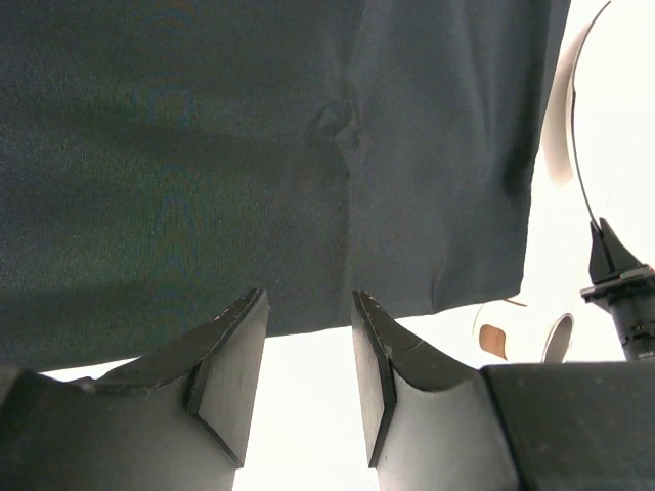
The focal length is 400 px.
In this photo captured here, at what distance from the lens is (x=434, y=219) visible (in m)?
0.337

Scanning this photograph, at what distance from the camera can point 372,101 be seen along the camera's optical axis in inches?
10.47

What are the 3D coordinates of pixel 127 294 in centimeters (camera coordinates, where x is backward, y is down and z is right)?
(-18.7, 2.0, -9.6)

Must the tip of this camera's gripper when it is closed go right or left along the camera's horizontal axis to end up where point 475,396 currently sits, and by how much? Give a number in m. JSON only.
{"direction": "right", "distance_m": 0.020}

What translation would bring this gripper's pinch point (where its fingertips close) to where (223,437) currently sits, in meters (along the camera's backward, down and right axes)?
(0.066, 0.023, -0.017)

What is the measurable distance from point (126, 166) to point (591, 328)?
0.745 m

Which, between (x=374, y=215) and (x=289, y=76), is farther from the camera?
(x=374, y=215)

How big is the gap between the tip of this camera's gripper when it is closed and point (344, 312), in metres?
0.140

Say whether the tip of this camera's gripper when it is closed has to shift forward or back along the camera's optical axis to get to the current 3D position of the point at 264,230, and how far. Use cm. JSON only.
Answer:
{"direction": "forward", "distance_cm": 7.9}

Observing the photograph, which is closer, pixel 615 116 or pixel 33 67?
pixel 33 67

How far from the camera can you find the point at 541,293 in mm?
578

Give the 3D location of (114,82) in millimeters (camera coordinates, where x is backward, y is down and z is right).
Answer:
(-169, -72, -92)

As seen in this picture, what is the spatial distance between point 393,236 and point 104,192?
19.9cm

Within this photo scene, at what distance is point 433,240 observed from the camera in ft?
1.122

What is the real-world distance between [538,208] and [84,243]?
506 mm

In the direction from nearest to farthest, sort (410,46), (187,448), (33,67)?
(187,448) → (33,67) → (410,46)

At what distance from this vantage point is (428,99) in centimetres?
30.0

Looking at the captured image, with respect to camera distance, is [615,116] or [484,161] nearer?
[484,161]

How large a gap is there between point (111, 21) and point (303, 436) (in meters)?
0.294

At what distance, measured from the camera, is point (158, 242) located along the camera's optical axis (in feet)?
0.630

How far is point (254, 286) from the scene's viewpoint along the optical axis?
0.232 metres

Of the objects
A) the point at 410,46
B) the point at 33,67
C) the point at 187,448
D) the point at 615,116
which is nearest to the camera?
the point at 187,448

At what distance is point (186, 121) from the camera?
0.190 m

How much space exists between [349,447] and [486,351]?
21.0cm

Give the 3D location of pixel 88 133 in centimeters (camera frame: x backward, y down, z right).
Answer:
(-16.6, -4.9, -10.1)

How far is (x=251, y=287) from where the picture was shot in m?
0.231

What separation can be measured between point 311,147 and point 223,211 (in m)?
0.068
